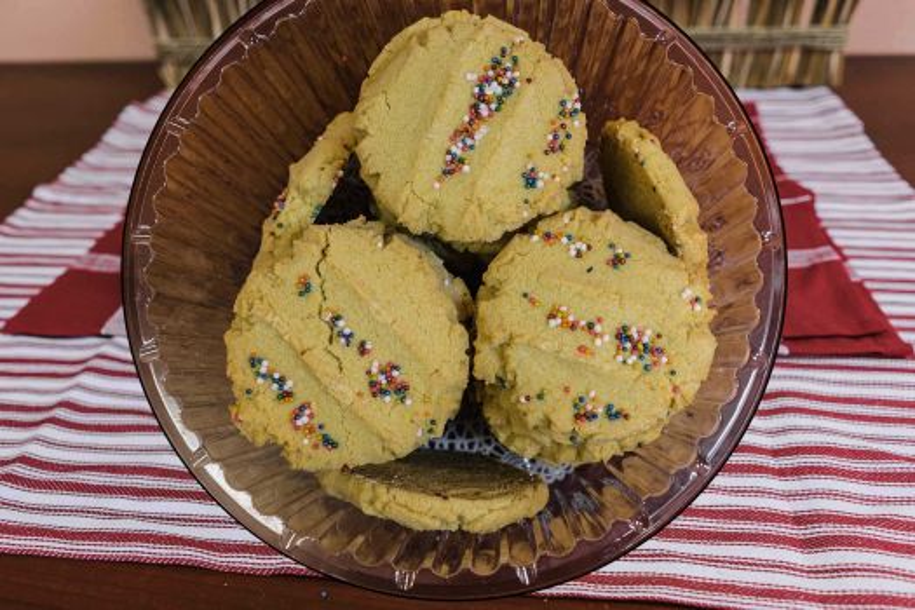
the cookie at <588, 338> breadth (millimetres): 73
measured depth of the cookie at <588, 338> (millimetres): 346
